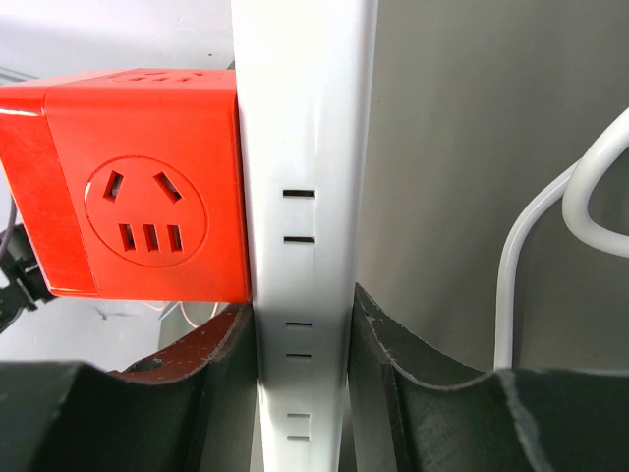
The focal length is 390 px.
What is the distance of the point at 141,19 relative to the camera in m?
0.571

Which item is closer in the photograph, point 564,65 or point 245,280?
point 245,280

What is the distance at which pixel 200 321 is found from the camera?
1.957 feet

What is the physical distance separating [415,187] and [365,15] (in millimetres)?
170

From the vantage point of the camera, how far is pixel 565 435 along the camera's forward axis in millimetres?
30

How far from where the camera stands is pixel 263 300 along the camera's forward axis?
0.112 meters

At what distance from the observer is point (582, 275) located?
0.152 metres

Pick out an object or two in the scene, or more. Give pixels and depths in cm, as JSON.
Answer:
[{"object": "white strip", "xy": [300, 118], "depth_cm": 8.8}, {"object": "red cube", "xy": [139, 188], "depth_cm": 9.8}]

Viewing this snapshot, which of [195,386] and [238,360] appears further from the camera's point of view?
[238,360]

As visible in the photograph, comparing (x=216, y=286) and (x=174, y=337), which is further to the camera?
(x=174, y=337)

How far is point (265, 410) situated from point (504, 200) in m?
0.145

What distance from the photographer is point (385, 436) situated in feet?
0.235

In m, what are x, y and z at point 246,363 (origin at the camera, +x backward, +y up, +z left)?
(-0.100, -0.032, 0.018)

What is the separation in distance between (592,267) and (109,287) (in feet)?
0.570

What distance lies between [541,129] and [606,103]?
2.6 centimetres

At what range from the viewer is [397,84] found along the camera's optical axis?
0.884 feet

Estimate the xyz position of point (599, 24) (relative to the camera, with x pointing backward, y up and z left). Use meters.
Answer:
(-0.161, 0.091, -0.120)

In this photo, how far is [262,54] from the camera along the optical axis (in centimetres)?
8.2
